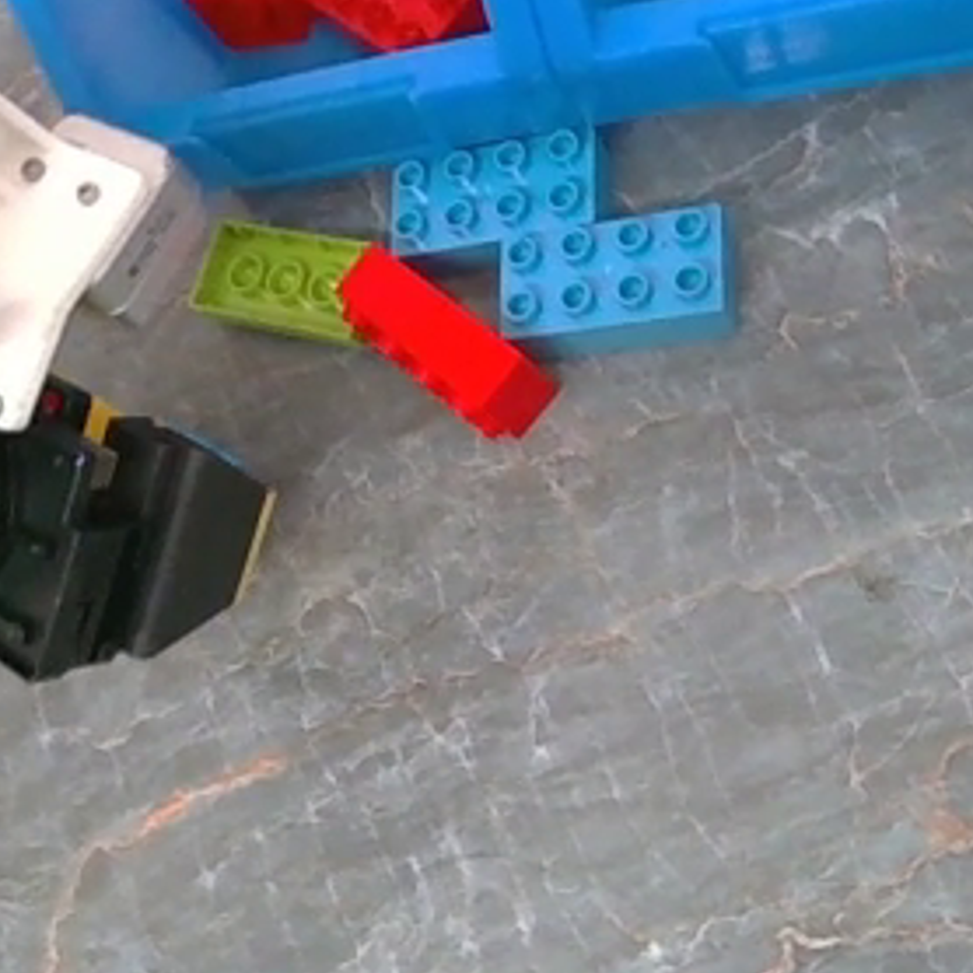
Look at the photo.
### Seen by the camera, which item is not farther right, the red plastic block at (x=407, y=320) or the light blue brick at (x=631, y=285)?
The red plastic block.

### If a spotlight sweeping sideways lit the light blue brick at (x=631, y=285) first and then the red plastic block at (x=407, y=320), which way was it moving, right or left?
Left.

